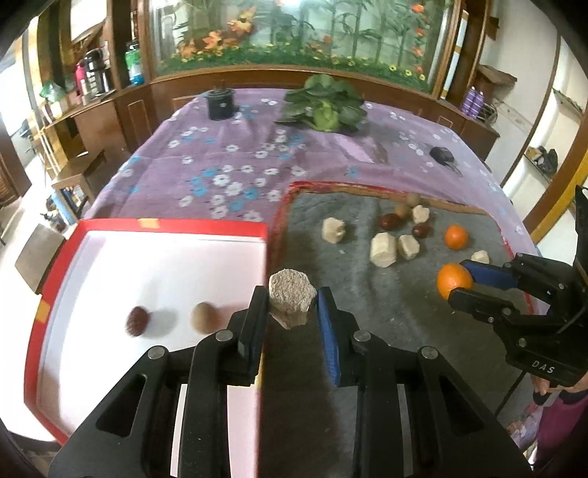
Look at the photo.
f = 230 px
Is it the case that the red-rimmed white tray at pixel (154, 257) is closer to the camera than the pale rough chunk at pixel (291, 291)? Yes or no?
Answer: No
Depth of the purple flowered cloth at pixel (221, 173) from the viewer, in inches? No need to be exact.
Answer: It's roughly 12 inches from the lens.
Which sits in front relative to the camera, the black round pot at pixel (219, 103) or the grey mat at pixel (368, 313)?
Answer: The grey mat, it seems.
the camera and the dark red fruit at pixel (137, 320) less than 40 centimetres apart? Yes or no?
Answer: Yes
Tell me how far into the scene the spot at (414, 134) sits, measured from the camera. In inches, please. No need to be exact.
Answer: Around 19 inches.
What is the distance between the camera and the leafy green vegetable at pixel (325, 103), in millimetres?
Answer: The depth is 365 millimetres.
